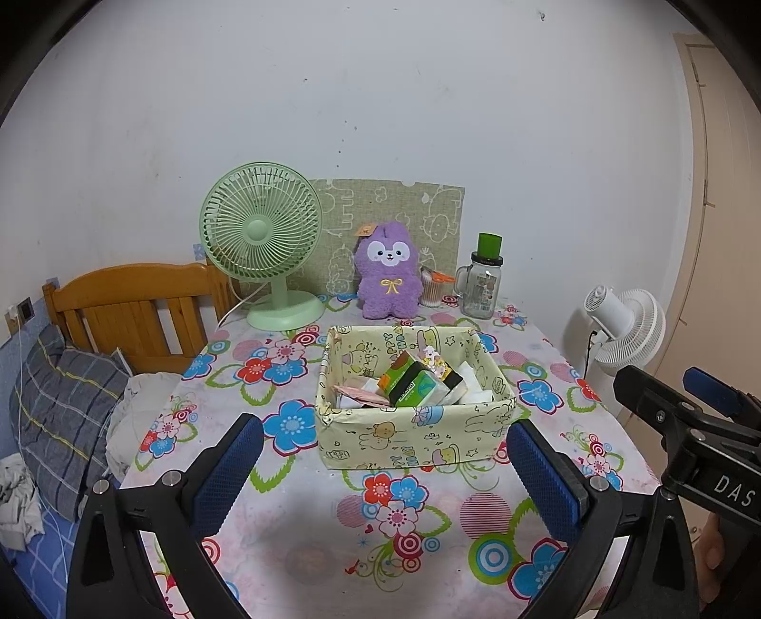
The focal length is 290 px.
[request] please estimate depth for the purple plush toy
Tell me briefly.
[reply] Looks like 23.5 inches.
[request] From where this photo was taken, how far away is the green lid? Tell me briefly.
[reply] Close to 22.4 inches.
[request] Find the depth of the green desk fan. Tell me briefly.
[reply] Looks like 16.8 inches.
[request] Is the breadth of the purple plush toy smaller than 3 inches? True or false?
[reply] false
[request] So which is further, the pale yellow cartoon-print fabric box or the wooden headboard? Answer in a sentence.
[reply] The wooden headboard lies farther out.
[request] Can you tell how far the cotton-swab cup is from the camera? Tell me briefly.
[reply] Somewhere near 26.0 inches.
